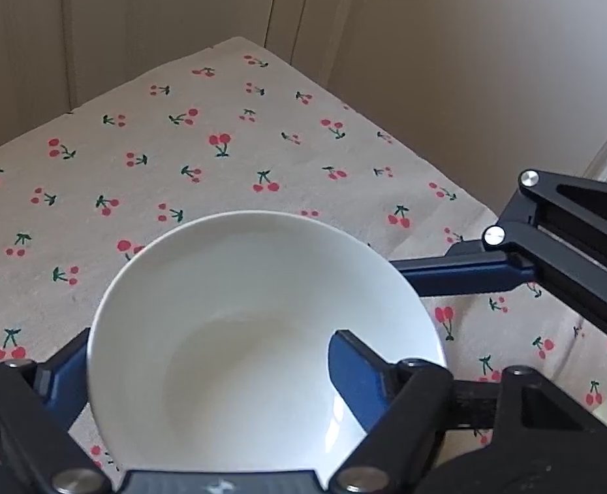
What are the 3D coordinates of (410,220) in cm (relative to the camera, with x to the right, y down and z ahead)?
(5.9, -1.4, 26.4)

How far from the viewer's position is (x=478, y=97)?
0.63 metres

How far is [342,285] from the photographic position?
0.17 m

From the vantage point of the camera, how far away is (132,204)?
8.88 inches

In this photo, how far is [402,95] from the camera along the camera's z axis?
70.5 centimetres

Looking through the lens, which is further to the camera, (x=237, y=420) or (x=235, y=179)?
(x=235, y=179)

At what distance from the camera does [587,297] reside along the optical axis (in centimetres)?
13.7

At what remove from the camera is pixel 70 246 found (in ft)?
0.67

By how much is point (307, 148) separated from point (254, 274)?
133mm

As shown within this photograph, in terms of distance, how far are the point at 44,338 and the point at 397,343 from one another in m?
0.14

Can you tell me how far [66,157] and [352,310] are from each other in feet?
0.55

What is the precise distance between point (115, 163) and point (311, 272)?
13.3 centimetres

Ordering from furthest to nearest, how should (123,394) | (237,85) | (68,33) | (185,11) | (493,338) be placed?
(185,11) > (68,33) > (237,85) > (493,338) > (123,394)

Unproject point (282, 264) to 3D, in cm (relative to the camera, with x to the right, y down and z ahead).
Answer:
(-0.7, 0.6, 16.7)

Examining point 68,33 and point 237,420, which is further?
point 68,33

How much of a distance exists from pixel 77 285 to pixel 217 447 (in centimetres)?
9.7

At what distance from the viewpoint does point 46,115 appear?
522 millimetres

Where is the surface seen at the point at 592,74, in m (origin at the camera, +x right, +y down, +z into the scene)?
(0.371, -0.203, 0.503)

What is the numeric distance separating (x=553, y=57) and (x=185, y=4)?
49.0 centimetres

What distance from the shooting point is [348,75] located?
2.441ft

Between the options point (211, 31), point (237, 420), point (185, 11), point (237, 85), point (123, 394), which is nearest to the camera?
point (123, 394)

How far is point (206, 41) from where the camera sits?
0.67 meters
